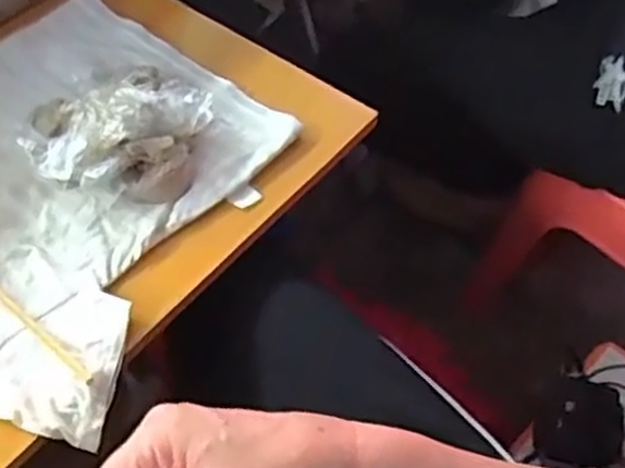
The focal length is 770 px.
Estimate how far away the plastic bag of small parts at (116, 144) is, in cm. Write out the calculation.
Edges: (22, 137), (202, 135)
Actual span: about 13.4 cm
Span in pixels = sqrt((202 - 22)^2 + (137 - 135)^2) = 180 px
Depth = focal length * actual span / span in pixels = 770 * 13.4 / 180 = 57.3 cm
